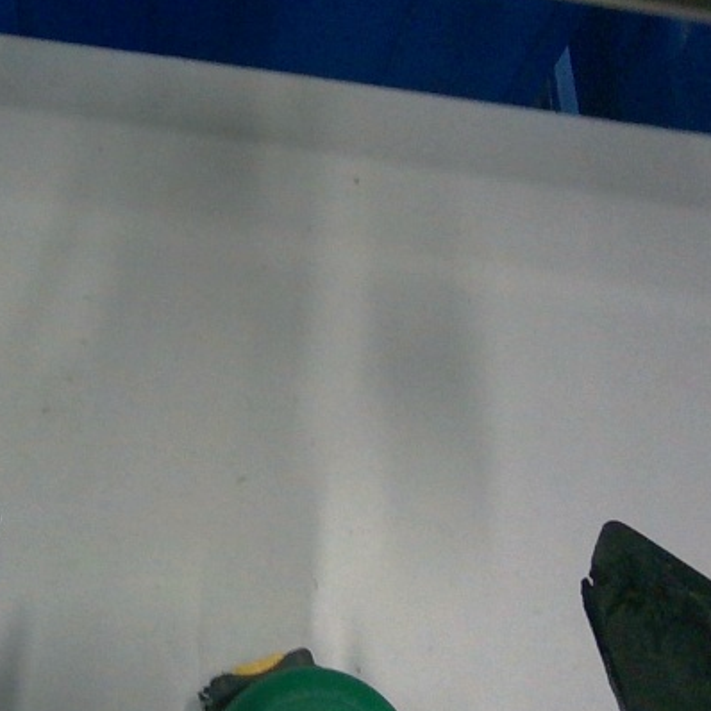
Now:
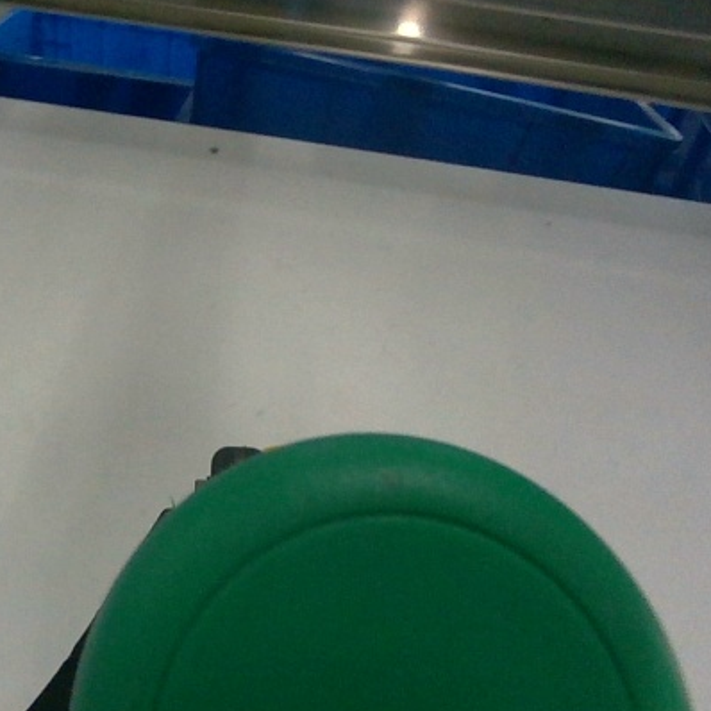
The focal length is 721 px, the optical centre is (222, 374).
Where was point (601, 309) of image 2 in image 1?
[418, 325]
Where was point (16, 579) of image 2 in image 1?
out of view
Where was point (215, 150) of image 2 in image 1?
out of view
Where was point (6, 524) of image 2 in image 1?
out of view
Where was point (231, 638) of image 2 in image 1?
moved
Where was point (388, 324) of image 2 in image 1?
[58, 382]
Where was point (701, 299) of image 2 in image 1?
[580, 293]
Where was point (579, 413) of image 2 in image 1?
[343, 540]
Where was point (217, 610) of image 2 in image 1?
moved
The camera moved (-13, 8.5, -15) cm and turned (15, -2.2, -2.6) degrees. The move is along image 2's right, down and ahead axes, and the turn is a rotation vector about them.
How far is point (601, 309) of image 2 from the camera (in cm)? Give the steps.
Same point in image 1: (418, 325)
Lens distortion: small
Corrected for the turn = (418, 325) rotated by (-15, 2.2, 2.6) degrees = (450, 526)
Parallax in y = 526 - 309 = 217 px
Pixels from centre = 526 - 374 = 152 px
Depth = (focal length * move down - pixels from centre * move ahead) / parallax = (721 * 8.5 - 152 * (-15)) / 217 = (6128.5 - (-2280)) / 217 = 8408.5 / 217 = 38.7 cm
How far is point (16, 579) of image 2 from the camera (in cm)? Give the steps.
Same point in image 1: out of view, so can't triangulate
Depth ≈ 26.9 cm
